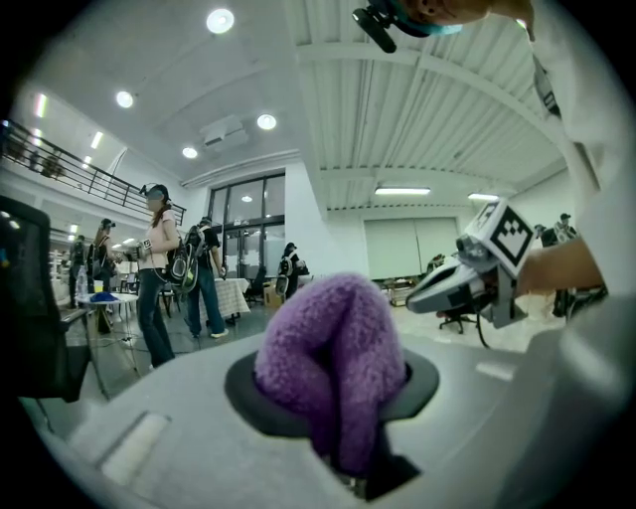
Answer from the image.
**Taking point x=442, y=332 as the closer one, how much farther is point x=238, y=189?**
Measured from the camera, point x=238, y=189 sits behind point x=442, y=332 by 349cm.

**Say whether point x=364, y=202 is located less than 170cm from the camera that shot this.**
no

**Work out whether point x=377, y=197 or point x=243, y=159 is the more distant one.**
Between point x=377, y=197 and point x=243, y=159, the more distant from the lens is point x=243, y=159.

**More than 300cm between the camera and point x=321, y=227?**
yes

